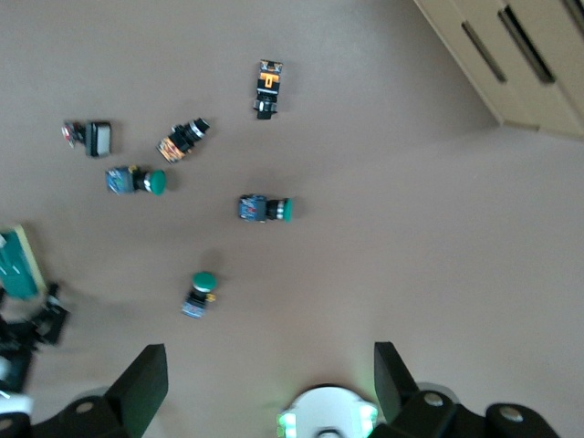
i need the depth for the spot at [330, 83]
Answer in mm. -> 496 millimeters, roughly.
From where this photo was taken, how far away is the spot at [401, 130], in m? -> Around 0.519 meters.
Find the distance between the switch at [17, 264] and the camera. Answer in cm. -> It's about 56.7 centimeters away.
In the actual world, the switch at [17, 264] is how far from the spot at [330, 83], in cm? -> Straight line: 57.0 centimeters.
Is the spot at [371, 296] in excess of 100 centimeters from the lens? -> No
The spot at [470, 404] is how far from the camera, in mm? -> I'd say 717 millimeters.
